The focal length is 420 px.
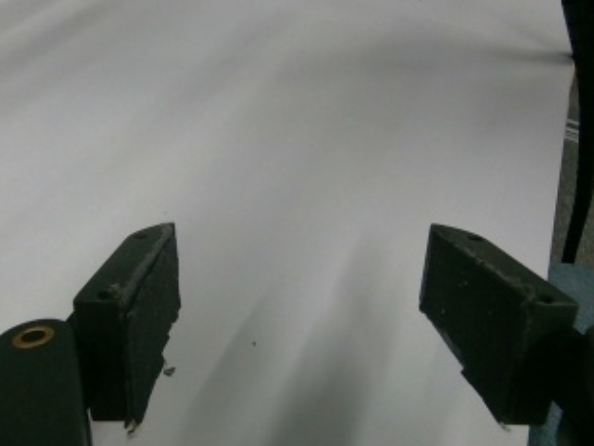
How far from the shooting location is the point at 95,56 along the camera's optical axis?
0.216m

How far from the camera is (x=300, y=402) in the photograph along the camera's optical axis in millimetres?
128

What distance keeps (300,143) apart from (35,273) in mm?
121

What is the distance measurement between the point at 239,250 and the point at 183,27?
0.154 metres

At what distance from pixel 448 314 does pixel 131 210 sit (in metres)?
0.124

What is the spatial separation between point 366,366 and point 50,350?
0.331ft

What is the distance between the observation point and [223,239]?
0.522 ft

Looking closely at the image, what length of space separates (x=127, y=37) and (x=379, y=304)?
19.8 centimetres

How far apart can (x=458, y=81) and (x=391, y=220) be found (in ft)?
0.348

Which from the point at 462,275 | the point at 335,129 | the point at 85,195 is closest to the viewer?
the point at 462,275

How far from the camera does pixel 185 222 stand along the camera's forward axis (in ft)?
0.531

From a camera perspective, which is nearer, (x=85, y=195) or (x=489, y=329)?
(x=489, y=329)

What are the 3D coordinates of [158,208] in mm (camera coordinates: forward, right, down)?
(164, -56, -6)

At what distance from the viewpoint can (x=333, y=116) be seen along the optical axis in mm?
205

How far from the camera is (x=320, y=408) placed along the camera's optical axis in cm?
12.7

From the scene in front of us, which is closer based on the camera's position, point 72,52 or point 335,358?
point 335,358

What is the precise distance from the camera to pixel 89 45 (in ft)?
0.726

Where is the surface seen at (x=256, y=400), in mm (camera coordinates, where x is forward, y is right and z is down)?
(127, -13, 55)

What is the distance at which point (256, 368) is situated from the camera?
0.132 metres

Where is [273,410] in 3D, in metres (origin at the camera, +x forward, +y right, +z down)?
(0.126, -0.007, 0.057)

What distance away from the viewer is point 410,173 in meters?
0.188

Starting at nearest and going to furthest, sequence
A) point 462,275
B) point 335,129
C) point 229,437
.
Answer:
point 462,275, point 229,437, point 335,129

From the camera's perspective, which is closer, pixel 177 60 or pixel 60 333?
pixel 60 333
